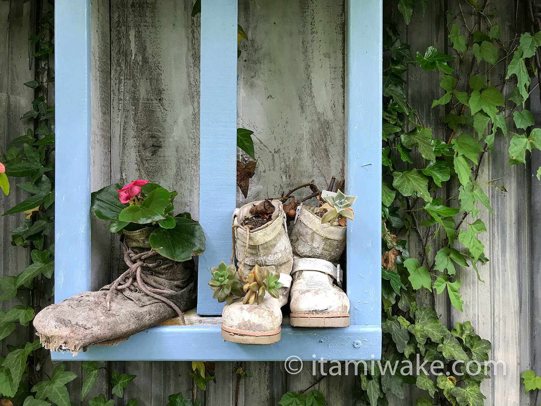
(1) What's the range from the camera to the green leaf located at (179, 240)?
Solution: Approx. 804 millimeters
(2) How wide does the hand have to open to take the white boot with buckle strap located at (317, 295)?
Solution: Approx. 102 millimeters
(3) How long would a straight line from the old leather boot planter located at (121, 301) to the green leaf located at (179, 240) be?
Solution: Approx. 123 millimeters
